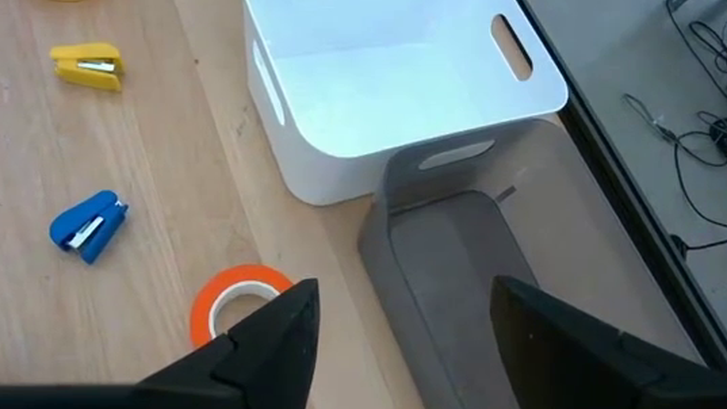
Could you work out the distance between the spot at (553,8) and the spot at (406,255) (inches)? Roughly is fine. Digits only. 84
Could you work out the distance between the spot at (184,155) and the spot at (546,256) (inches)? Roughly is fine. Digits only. 10
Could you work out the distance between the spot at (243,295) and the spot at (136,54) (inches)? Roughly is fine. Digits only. 7
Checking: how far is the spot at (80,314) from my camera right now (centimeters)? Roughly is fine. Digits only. 23
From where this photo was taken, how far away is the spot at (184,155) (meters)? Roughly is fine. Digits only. 0.29
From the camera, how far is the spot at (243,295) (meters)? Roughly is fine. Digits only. 0.26
